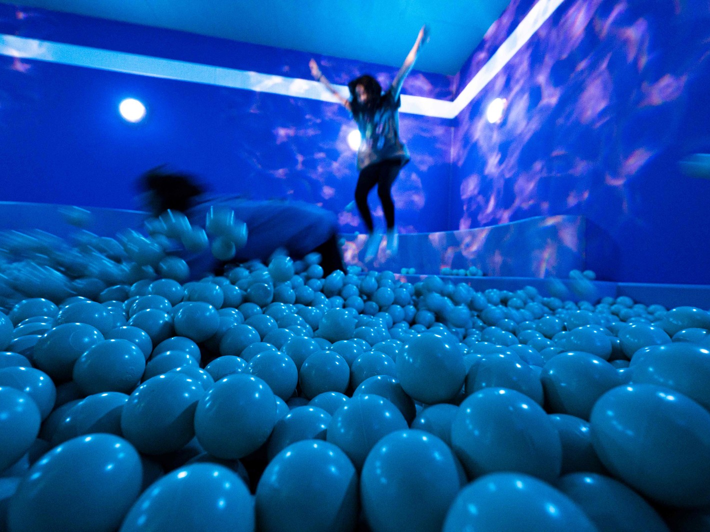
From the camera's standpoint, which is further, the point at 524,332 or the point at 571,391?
the point at 524,332

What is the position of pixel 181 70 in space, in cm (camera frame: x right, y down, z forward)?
(-161, -181, 325)

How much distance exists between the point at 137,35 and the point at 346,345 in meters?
3.88

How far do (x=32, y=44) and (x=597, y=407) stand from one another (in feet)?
14.7

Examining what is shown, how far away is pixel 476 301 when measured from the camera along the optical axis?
4.05 ft

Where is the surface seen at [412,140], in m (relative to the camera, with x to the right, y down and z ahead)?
(0.59, -1.30, 3.69)

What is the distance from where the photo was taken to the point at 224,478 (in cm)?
25

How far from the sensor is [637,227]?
168cm

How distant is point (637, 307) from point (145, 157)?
3.62 m

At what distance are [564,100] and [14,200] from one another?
4241mm

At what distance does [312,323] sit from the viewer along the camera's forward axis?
958 mm

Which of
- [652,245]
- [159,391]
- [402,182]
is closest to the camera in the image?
[159,391]

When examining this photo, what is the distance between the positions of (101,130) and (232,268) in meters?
2.81

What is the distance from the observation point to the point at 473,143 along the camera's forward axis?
3.36 meters

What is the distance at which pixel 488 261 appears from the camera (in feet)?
7.61

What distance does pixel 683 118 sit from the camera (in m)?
1.48

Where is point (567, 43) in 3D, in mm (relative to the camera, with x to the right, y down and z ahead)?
(1271, -1337, 2180)

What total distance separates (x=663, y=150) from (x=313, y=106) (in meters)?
2.76

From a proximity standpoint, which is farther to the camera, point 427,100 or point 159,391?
point 427,100

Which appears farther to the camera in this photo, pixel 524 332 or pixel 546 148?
pixel 546 148

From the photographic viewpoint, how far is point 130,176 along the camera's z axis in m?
3.14

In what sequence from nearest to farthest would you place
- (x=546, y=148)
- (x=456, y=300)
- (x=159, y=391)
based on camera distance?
(x=159, y=391) < (x=456, y=300) < (x=546, y=148)

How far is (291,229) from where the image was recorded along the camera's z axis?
152cm
